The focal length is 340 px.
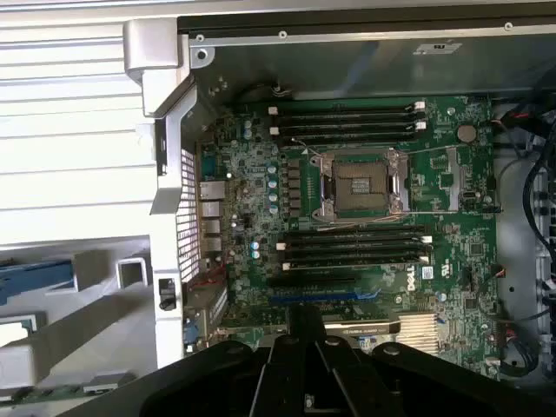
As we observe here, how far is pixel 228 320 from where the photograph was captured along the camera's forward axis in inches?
12.57

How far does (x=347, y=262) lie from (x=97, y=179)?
0.28 m

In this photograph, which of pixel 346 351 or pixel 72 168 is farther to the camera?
pixel 72 168

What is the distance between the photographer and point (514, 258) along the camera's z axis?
0.37 m

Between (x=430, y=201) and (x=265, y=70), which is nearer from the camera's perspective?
(x=265, y=70)

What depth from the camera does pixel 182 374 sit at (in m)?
0.09

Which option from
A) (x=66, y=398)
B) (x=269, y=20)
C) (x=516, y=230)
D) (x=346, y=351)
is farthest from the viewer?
(x=516, y=230)

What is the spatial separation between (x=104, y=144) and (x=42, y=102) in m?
0.08

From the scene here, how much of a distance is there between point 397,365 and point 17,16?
496mm

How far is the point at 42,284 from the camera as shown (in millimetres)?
298

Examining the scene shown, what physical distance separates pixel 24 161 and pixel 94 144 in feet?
0.27

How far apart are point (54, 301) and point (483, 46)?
461 millimetres

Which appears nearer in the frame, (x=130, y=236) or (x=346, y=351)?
(x=346, y=351)

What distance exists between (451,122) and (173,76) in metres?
0.29

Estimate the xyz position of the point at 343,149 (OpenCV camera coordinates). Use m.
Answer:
(0.069, -0.065, 0.358)

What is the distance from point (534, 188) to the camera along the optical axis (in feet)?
1.16

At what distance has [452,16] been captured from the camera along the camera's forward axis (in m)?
0.20

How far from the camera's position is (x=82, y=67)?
37.1cm

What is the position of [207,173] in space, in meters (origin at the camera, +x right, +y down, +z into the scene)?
(-0.071, -0.040, 0.347)

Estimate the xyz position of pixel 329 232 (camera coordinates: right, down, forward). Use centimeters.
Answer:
(5.4, 2.1, 35.5)

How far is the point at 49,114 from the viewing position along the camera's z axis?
373mm

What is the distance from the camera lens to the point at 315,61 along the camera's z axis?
0.25m

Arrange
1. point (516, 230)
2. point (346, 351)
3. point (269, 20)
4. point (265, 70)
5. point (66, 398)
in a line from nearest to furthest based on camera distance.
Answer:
1. point (346, 351)
2. point (269, 20)
3. point (265, 70)
4. point (66, 398)
5. point (516, 230)
